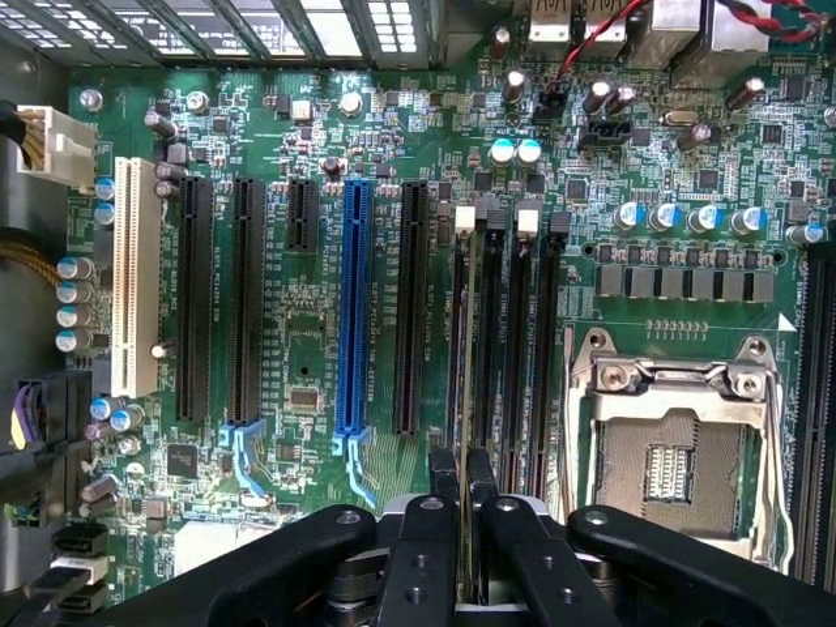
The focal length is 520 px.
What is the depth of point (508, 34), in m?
0.180
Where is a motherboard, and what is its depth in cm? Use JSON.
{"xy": [286, 392], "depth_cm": 19.4}
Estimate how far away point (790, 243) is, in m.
0.179
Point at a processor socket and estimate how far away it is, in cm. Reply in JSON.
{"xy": [672, 452], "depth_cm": 18.3}
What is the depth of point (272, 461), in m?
0.195
